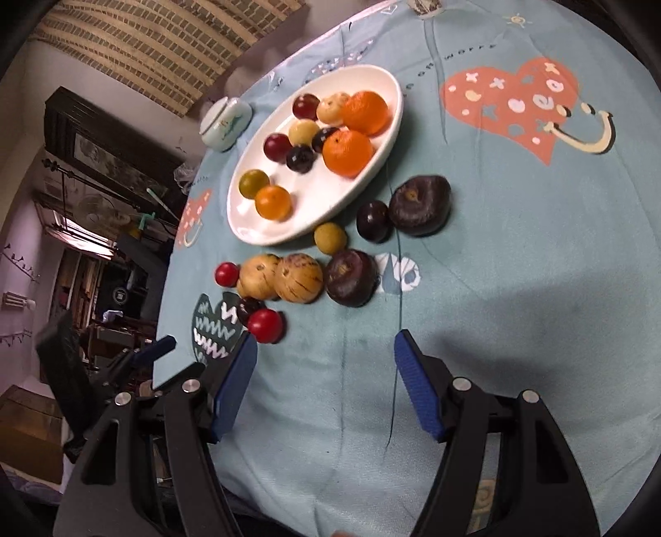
**What's the distance to the surface at (523, 182) from the camera position?**
5.1 inches.

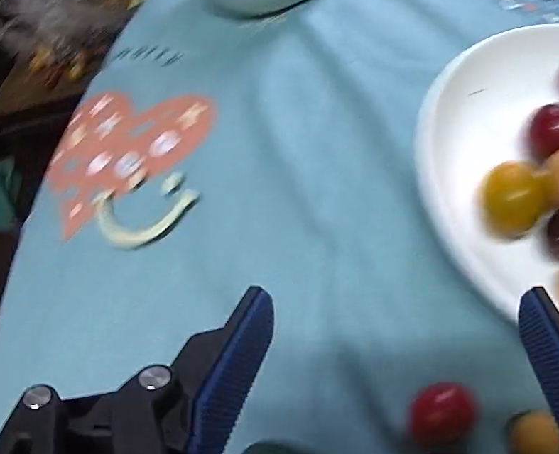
**What's the distance to the surface at (269, 235) from the camera position?**
10.1 inches.

